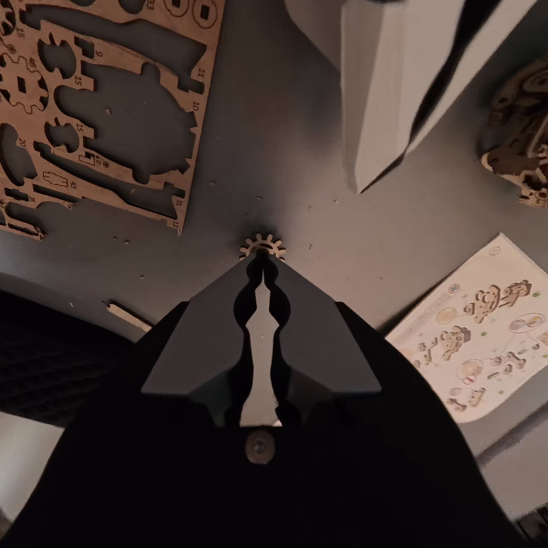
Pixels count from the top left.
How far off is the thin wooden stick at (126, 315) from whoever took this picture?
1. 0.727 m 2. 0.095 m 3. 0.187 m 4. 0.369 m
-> 3
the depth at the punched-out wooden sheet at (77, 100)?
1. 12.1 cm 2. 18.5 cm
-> 1
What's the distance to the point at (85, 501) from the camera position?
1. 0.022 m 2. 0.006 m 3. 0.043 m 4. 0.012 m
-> 3
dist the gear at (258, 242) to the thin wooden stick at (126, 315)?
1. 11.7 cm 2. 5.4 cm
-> 1
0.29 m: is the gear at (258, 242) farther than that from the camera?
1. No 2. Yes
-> 1
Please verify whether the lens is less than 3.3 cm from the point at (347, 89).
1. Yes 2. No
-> 2
